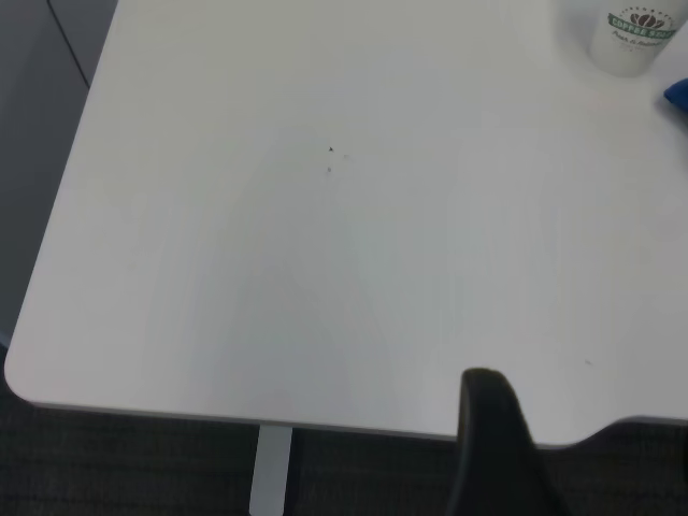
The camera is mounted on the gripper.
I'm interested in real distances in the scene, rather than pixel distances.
Prompt: Distance of point x=516, y=299 relative to point x=624, y=29?
Response: 25.2 centimetres

Prompt: Which is the far one, point x=353, y=441 or point x=624, y=29?
Response: Point x=353, y=441

Prompt: Estimate depth: point x=588, y=488.
Response: 123.2 centimetres

